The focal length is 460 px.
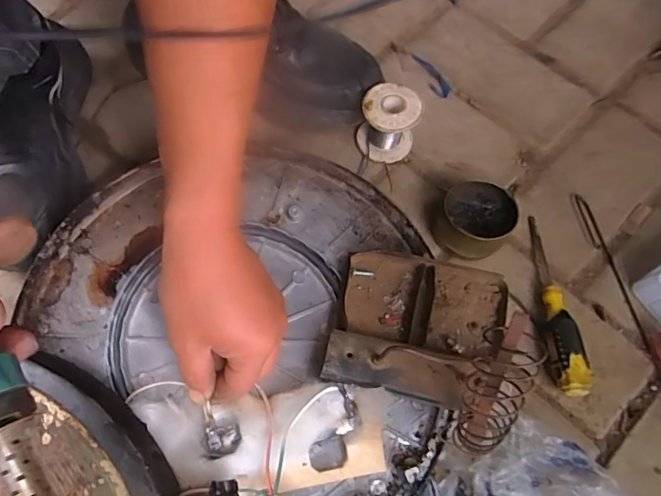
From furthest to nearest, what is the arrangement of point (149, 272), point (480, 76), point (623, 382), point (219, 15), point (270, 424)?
point (480, 76)
point (623, 382)
point (149, 272)
point (270, 424)
point (219, 15)

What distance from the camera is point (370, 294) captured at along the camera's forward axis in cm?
34.1

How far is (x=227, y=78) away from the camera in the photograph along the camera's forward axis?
0.26m

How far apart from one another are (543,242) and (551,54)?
0.763 ft

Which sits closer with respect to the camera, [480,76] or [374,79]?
[374,79]

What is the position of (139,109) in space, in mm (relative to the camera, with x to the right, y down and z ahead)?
(-205, -144, 484)

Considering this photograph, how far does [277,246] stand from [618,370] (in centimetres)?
31.0

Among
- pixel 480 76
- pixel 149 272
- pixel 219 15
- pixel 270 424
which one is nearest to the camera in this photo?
pixel 219 15

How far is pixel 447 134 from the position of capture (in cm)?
50.9

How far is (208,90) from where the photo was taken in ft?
0.85

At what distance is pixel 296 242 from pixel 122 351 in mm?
155

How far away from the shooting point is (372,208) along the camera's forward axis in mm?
381

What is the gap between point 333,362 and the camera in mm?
305

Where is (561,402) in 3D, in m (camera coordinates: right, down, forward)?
(0.191, 0.133, 0.403)

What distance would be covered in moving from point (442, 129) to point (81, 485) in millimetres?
453

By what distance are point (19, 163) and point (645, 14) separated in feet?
2.22

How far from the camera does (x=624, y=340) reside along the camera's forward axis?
43.1 centimetres

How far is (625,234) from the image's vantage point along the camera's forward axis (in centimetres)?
47.6

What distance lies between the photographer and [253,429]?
29.3 centimetres

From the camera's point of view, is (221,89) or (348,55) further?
(348,55)

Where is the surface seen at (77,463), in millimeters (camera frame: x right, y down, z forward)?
(-152, 129, 244)

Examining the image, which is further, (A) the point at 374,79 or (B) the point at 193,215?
(A) the point at 374,79

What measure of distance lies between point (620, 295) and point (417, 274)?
0.22 meters
